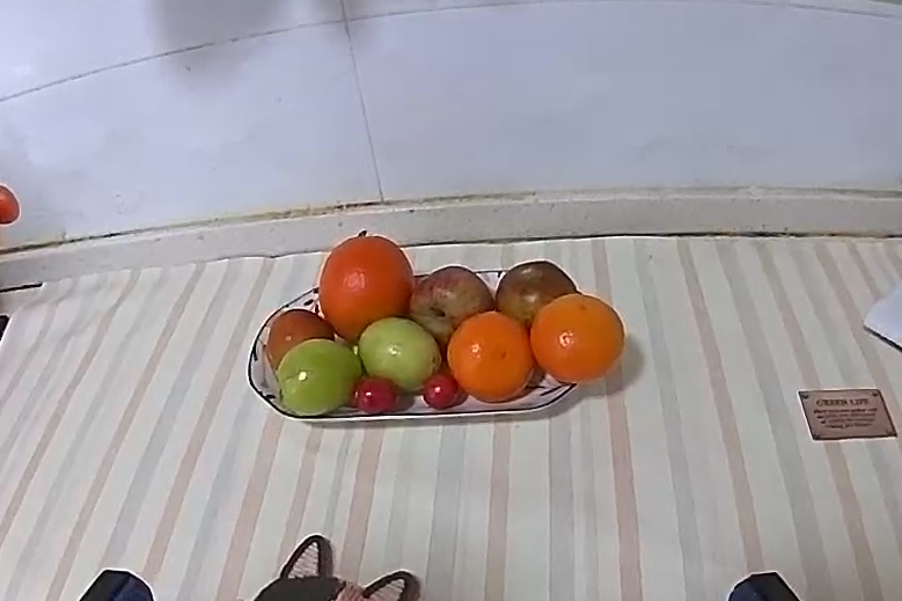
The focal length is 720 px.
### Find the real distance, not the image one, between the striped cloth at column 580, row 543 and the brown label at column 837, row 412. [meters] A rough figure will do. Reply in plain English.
Roughly 0.23 m in a straight line.

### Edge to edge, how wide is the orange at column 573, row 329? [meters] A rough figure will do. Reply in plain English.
Around 0.06 m, I'd say.

